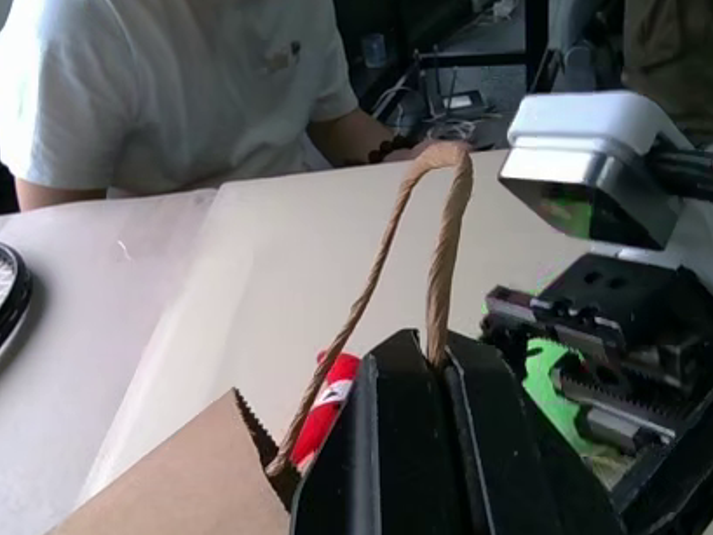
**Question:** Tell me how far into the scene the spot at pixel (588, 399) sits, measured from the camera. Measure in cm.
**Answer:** Approx. 22.8 centimetres

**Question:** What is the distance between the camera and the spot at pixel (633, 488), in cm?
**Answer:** Approx. 15.3 centimetres

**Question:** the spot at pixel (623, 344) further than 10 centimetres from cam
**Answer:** Yes

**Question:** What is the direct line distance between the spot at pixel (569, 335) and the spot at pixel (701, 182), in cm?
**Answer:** Approx. 5.7 centimetres

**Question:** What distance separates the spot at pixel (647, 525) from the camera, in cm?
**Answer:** Approx. 14.3 centimetres

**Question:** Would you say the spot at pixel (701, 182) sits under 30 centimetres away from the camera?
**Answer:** Yes

